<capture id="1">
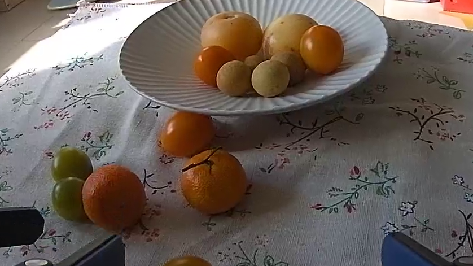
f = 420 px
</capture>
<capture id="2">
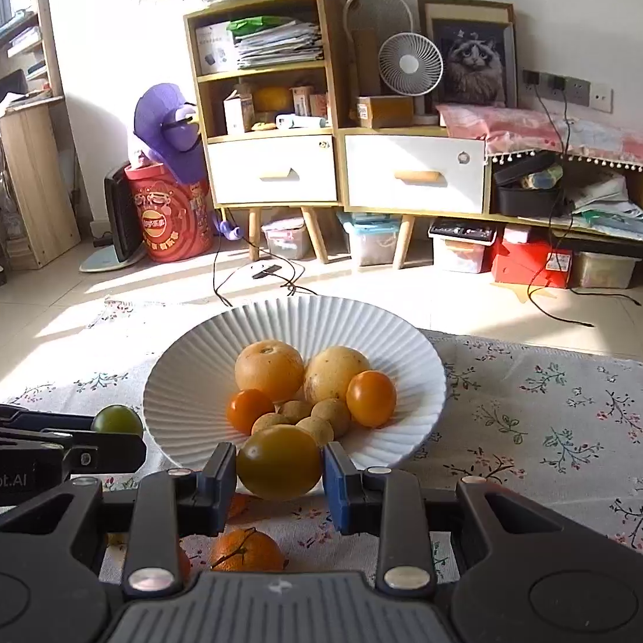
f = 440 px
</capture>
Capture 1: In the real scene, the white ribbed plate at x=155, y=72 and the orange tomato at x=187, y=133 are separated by 0.072 m, point to point.
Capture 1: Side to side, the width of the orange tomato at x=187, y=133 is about 0.035 m.
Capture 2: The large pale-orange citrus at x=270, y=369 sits 0.295 m from the camera.
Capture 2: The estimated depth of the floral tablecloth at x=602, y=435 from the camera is 0.251 m.
